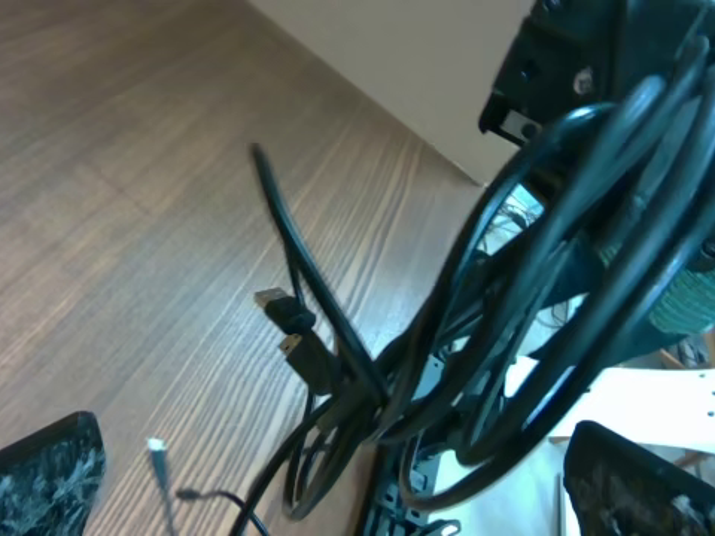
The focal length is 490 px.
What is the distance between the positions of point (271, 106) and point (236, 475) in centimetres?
52.1

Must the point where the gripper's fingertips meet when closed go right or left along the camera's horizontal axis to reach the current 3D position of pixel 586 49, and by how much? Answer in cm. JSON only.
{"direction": "right", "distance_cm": 7.8}

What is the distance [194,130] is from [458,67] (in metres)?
0.441

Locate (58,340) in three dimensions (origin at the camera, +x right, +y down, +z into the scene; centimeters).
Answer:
(-27.0, 6.5, 42.4)

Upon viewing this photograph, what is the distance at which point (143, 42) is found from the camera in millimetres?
651

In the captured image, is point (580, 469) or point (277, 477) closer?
point (580, 469)

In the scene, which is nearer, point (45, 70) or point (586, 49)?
point (586, 49)

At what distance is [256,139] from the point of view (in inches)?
26.65

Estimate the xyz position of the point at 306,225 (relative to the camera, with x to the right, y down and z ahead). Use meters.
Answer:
(-0.070, -0.057, 0.649)

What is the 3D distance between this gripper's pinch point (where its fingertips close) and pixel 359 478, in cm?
46.5

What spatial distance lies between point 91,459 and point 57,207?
18.78 inches

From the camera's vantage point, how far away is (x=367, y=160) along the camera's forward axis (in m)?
0.787

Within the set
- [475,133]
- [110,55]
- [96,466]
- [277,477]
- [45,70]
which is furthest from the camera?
[475,133]

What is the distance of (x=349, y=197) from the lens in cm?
72.1

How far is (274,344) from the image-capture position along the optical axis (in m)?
0.538

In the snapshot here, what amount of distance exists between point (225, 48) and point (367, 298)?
44.6 centimetres

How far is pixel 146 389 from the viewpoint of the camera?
0.445 meters

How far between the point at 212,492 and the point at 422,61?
708mm

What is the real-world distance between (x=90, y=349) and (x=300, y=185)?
35.1 centimetres

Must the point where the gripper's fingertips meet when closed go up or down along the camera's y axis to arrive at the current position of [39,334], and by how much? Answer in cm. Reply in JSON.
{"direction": "down", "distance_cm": 2.5}

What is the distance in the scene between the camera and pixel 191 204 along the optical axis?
1.862 feet

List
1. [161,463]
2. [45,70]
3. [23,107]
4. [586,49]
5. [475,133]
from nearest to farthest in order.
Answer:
[586,49]
[161,463]
[23,107]
[45,70]
[475,133]

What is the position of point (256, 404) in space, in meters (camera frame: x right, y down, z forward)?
(-0.104, 0.141, 0.494)

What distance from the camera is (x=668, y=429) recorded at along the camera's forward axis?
38.6 centimetres

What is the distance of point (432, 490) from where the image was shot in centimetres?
51.9

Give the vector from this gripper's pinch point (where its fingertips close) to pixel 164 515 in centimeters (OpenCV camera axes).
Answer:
(-16.1, 17.8, 30.9)

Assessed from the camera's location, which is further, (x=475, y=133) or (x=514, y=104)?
(x=475, y=133)
